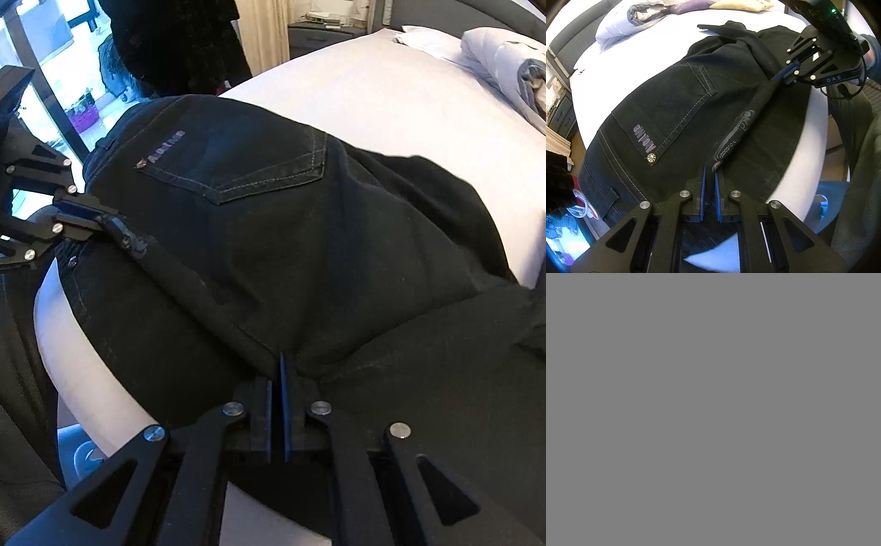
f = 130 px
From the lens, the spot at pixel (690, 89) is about 17.2 cm away.
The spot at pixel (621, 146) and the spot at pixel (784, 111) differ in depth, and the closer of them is the spot at pixel (621, 146).
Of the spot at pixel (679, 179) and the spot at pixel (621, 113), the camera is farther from the spot at pixel (621, 113).
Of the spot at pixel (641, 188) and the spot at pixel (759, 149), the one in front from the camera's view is the spot at pixel (641, 188).
